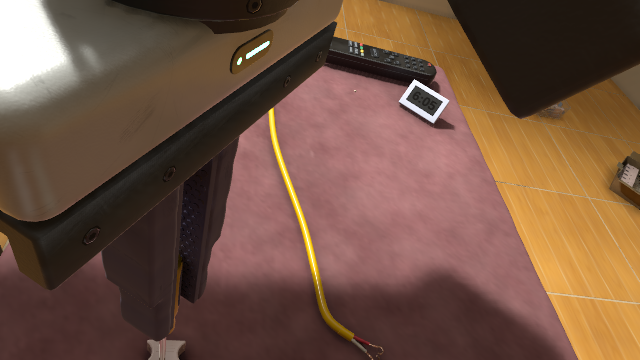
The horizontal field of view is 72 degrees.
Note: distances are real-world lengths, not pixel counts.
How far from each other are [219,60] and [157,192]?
0.04 m

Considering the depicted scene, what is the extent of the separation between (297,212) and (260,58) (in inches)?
13.06

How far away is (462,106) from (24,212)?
1.79 m

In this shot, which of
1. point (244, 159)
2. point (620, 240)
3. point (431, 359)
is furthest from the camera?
point (620, 240)

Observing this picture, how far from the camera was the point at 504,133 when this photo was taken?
5.498 ft

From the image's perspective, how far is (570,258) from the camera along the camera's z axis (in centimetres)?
129.4

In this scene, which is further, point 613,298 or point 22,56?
point 613,298

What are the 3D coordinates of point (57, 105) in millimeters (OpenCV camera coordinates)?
(-40, -11, 68)

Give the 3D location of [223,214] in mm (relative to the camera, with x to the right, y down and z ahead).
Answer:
(-43, 16, 200)

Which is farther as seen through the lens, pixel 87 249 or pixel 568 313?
pixel 568 313

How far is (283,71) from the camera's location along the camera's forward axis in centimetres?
14.5

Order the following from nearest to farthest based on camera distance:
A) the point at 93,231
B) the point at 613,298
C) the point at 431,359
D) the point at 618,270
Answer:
the point at 93,231 → the point at 431,359 → the point at 613,298 → the point at 618,270

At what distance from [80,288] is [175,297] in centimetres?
16.9

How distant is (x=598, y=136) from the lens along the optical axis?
1.86 meters

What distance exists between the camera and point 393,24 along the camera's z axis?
2.08m

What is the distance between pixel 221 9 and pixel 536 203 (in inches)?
60.03

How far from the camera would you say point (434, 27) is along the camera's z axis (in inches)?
86.16

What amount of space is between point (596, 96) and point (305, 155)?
2.14 meters

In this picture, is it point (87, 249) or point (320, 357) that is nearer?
point (87, 249)

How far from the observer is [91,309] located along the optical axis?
0.33 m

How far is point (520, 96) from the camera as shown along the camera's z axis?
0.214 ft

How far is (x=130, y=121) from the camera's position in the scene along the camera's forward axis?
85 mm

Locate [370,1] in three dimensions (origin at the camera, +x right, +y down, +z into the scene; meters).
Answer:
(0.250, -0.882, 2.199)
